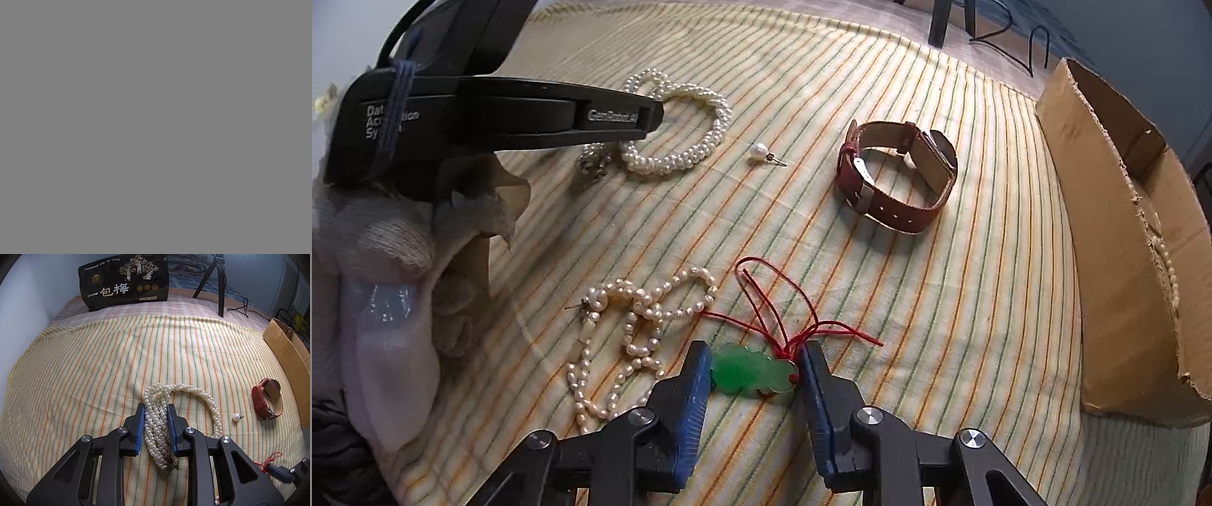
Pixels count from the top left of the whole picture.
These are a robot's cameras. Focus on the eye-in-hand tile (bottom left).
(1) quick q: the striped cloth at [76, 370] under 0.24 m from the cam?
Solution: Yes
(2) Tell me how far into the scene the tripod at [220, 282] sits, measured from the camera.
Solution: 0.198 m
